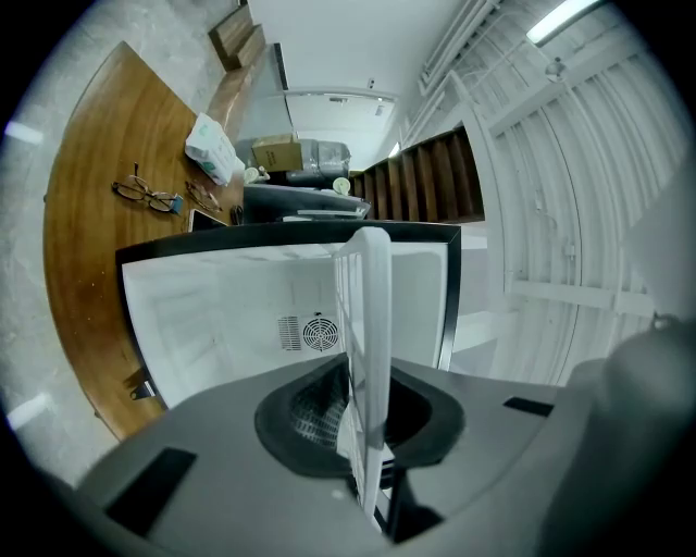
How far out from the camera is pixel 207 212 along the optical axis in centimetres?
36.7

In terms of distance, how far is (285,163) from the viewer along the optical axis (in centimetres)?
165.1

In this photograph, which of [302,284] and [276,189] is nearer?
[302,284]

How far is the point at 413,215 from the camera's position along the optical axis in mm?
2341

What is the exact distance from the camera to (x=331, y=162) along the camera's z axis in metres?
1.994

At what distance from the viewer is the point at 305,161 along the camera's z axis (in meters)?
1.928

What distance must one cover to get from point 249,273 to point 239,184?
0.475m

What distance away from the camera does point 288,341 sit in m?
0.378

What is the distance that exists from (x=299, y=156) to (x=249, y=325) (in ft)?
6.440

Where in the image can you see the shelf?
[368,327]

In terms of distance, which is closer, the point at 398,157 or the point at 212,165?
the point at 212,165

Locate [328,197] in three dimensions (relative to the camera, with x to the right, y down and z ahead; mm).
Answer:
(-141, -560, 1077)

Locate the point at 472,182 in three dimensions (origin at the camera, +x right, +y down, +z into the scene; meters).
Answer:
(1.558, -1.201, 1.606)

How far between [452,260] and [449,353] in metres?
0.120

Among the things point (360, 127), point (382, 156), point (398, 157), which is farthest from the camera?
point (382, 156)

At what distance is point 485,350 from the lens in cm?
145.3

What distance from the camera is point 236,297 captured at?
347 millimetres

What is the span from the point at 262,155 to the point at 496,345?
3.298 metres
